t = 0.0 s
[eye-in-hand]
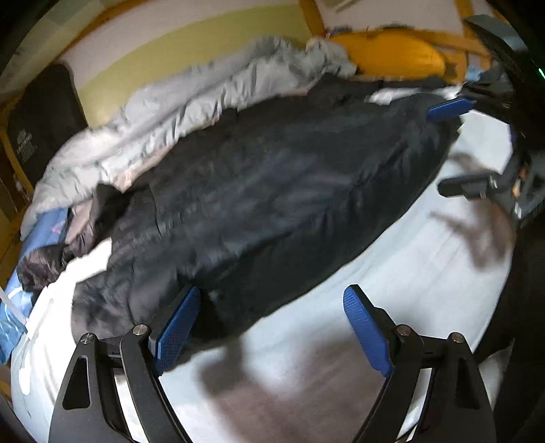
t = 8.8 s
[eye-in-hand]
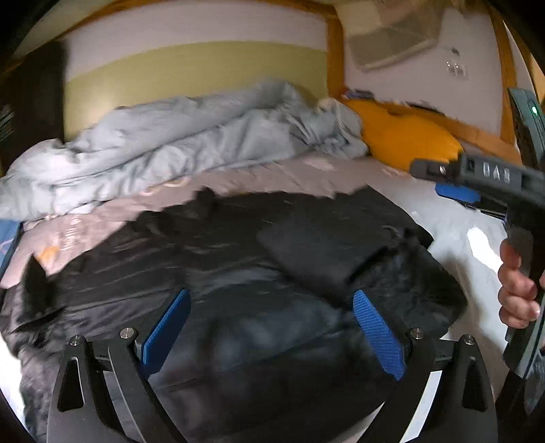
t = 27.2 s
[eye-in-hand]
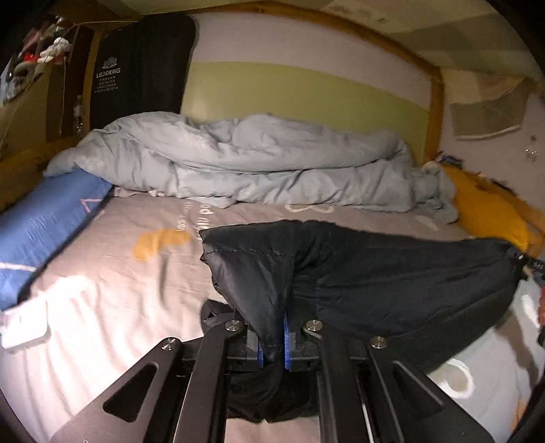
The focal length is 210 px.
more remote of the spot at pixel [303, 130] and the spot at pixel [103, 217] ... The spot at pixel [303, 130].
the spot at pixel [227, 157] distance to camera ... 0.567 meters.
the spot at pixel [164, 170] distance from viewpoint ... 0.577 meters.
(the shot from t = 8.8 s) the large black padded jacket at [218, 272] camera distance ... 0.255 meters.
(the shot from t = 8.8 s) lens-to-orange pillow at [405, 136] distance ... 0.582 meters.
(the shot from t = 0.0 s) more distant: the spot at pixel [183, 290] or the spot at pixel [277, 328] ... The spot at pixel [277, 328].
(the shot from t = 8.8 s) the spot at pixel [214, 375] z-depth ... 0.119 meters.
